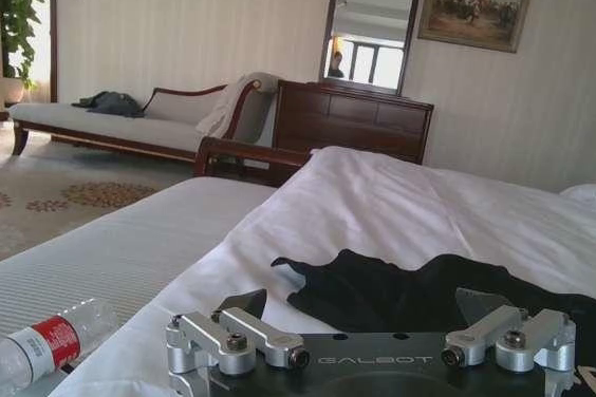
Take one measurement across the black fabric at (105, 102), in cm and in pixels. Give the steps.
True span ≈ 48.8 cm
Edge pixels: (80, 99), (140, 107)
Apparent span = √((140 − 80)² + (107 − 99)²) = 61 px
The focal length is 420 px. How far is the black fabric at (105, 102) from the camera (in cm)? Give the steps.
Depth = focal length × true span ÷ apparent span = 420 × 48.8 ÷ 61 = 336.0 cm
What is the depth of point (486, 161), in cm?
358.3
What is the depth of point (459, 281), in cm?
56.5
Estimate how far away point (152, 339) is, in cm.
33.1
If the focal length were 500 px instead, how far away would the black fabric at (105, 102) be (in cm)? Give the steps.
Depth = focal length × true span ÷ apparent span = 500 × 48.8 ÷ 61 = 400.0 cm
